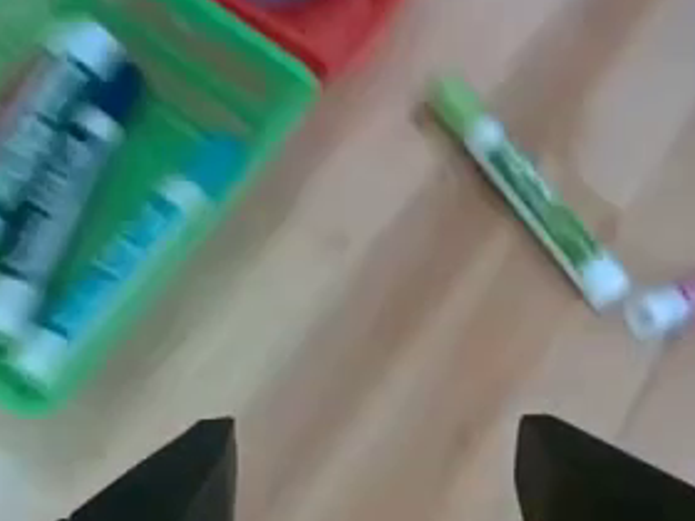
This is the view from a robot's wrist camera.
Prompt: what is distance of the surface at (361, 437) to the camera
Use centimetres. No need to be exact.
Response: 30 cm

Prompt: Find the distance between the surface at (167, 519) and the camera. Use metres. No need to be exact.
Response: 0.07 m

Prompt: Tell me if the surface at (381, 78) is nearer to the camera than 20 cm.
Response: no

